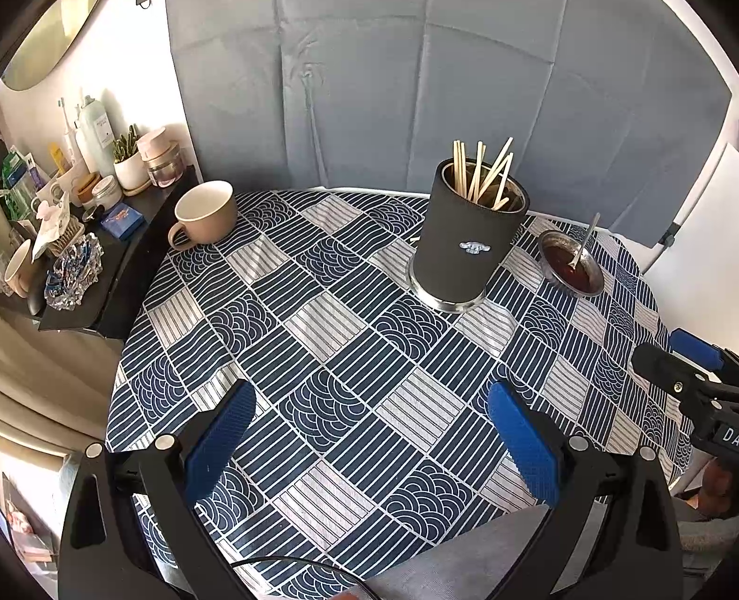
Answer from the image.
**Question:** Which lies at a shorter distance from the camera: the spot at (496, 190) or the spot at (490, 128)?
Options: the spot at (496, 190) | the spot at (490, 128)
**Answer:** the spot at (496, 190)

**Question:** how far away is the spot at (126, 300) from the camera in this shot
Options: 7.0 inches | 11.7 inches
**Answer:** 11.7 inches

**Question:** Has the spot at (212, 367) got more than 5 inches of space between it and the camera?
Options: Yes | No
**Answer:** Yes

